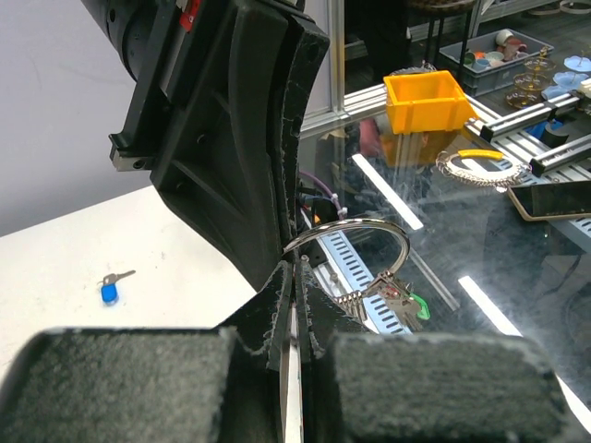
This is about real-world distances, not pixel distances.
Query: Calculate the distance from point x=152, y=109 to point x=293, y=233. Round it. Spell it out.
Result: eight centimetres
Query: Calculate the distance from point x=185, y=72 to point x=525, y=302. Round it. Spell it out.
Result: fifty-four centimetres
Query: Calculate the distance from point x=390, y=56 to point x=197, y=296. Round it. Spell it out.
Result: one hundred ninety-three centimetres
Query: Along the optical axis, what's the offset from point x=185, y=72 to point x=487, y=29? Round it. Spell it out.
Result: two hundred forty-five centimetres
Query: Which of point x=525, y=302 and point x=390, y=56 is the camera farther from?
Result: point x=390, y=56
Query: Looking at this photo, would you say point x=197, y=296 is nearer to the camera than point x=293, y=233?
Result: no
